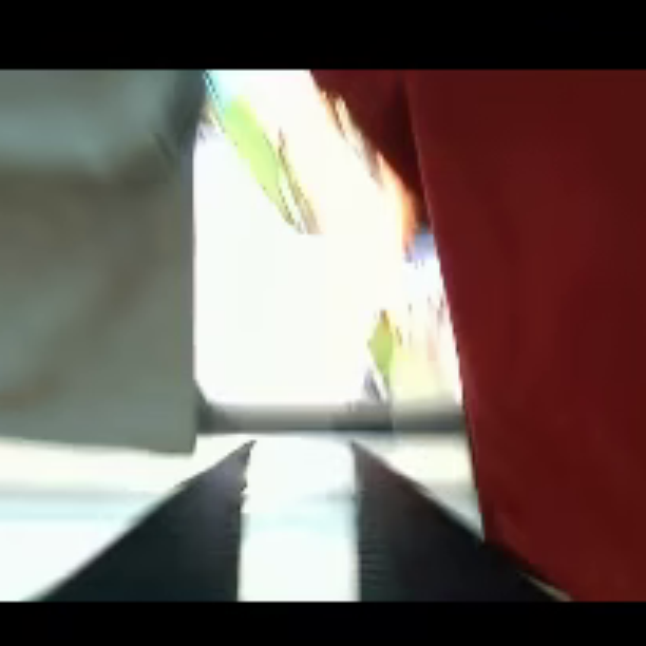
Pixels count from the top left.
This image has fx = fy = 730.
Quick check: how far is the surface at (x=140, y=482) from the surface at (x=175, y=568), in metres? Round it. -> 0.30 m
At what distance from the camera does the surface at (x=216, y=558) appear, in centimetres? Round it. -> 12 cm
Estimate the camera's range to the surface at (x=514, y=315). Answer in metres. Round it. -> 0.30 m
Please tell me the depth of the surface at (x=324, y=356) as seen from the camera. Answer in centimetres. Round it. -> 37 cm
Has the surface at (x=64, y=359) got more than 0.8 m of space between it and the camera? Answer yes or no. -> no
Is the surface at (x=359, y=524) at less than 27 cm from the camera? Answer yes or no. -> yes
